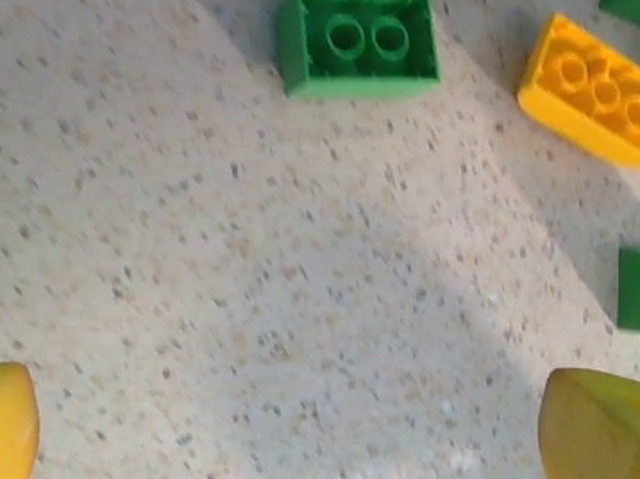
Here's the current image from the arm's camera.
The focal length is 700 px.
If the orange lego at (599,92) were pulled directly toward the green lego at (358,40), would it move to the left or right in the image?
left
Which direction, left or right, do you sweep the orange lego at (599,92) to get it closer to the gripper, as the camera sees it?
left
